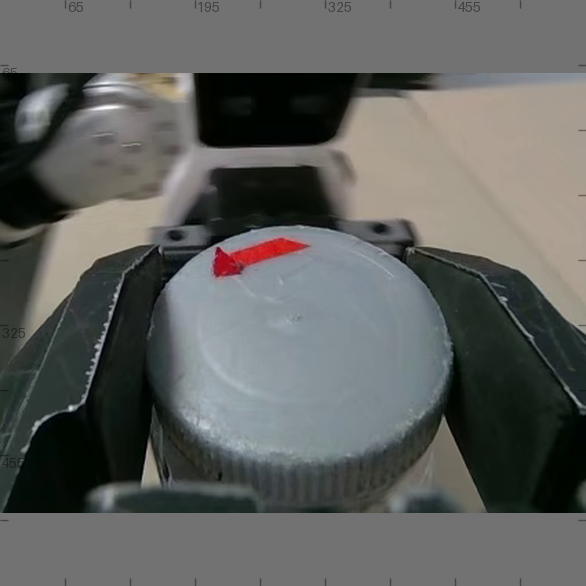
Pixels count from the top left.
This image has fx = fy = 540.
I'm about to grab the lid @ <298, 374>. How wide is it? 1.7 in.
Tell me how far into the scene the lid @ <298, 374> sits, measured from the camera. 3.0 in.
